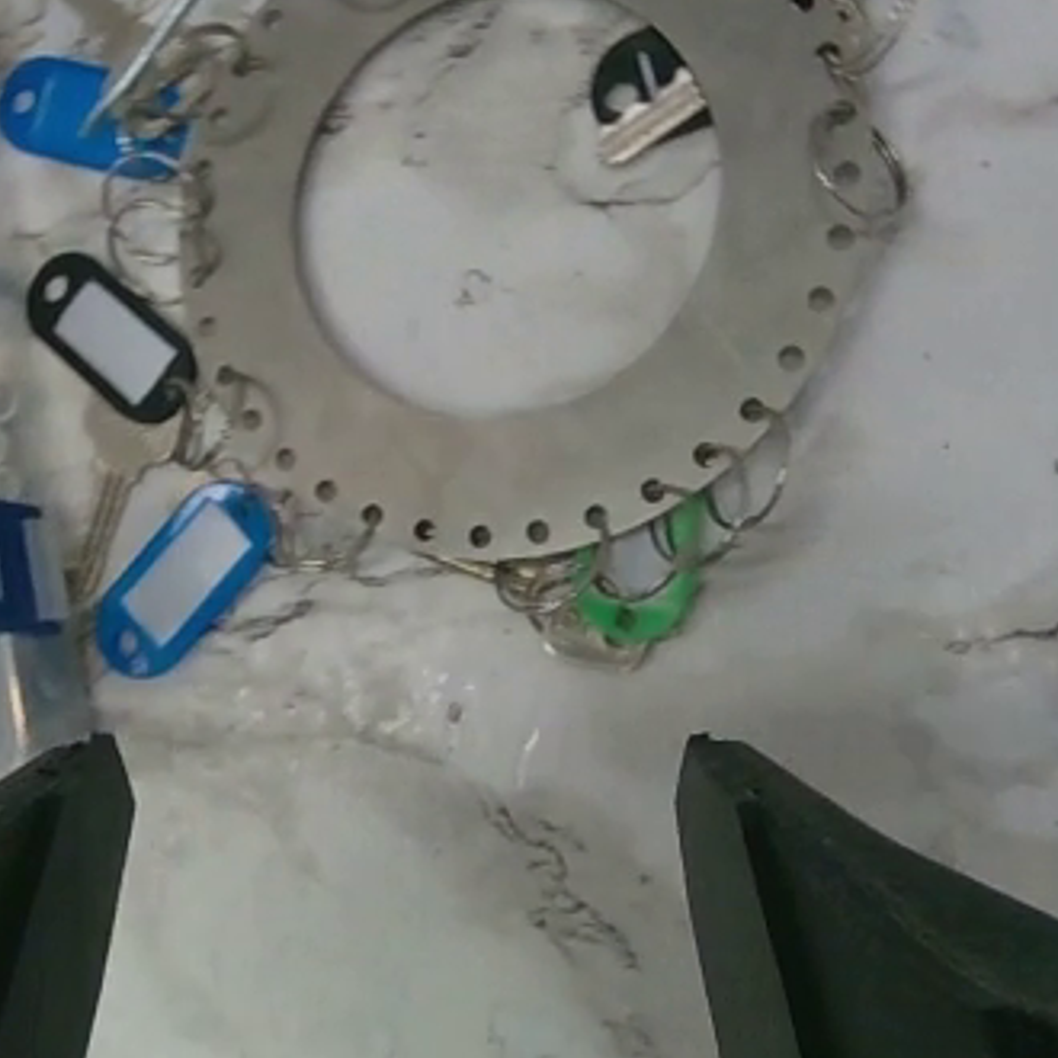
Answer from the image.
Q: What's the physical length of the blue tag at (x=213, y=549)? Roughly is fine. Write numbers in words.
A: Five centimetres.
